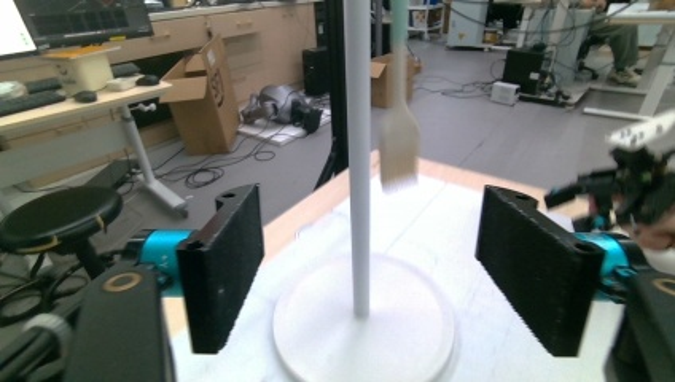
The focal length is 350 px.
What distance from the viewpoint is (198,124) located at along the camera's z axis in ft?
7.162

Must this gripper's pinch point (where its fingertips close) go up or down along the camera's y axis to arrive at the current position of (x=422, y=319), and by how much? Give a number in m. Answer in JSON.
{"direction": "down", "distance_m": 0.139}

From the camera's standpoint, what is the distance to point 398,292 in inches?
16.89

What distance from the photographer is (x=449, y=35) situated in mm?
5175

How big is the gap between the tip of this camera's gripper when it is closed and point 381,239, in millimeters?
433

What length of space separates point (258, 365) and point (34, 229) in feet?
2.999

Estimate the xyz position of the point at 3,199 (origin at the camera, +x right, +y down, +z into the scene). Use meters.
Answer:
(-1.401, 0.036, 1.441)

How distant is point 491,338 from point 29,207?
125.1 cm

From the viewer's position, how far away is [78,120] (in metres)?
1.630

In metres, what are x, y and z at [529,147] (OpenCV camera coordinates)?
(1.266, -0.291, 2.275)

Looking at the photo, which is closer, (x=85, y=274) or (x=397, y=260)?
(x=397, y=260)

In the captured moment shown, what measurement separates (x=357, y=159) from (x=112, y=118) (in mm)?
1814

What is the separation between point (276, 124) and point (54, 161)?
1.391m

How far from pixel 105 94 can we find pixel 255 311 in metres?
1.301

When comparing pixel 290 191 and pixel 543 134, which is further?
pixel 543 134

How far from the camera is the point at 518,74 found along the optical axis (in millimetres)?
3026

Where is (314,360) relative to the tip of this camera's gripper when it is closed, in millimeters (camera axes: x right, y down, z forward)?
(-34, 167, 242)

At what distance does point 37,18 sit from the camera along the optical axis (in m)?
1.297

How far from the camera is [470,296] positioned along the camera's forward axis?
43.3cm

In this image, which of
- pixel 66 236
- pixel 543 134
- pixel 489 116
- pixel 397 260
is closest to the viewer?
pixel 397 260

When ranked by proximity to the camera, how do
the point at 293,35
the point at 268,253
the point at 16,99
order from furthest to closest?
the point at 293,35
the point at 16,99
the point at 268,253

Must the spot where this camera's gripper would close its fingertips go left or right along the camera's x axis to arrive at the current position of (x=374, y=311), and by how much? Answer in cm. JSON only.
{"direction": "right", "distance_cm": 3.4}

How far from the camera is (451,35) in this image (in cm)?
515.2

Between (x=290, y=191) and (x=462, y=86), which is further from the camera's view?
(x=462, y=86)

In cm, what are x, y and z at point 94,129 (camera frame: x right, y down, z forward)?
(-115.0, -29.1, 162.1)

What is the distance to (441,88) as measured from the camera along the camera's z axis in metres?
3.524

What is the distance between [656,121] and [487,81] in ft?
11.842
